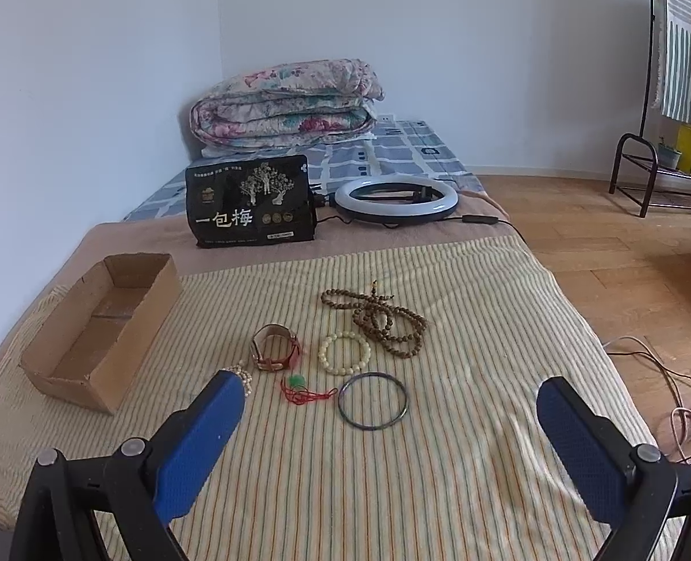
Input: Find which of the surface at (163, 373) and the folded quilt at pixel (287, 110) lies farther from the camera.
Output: The folded quilt at pixel (287, 110)
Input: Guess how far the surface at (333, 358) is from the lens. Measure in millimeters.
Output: 389 mm
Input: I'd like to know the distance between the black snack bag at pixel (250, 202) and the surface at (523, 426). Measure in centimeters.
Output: 53.8 cm
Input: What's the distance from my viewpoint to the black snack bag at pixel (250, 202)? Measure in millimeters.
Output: 601 mm
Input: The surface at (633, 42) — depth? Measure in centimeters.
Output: 118.1 cm
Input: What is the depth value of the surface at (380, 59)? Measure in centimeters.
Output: 148.3 cm
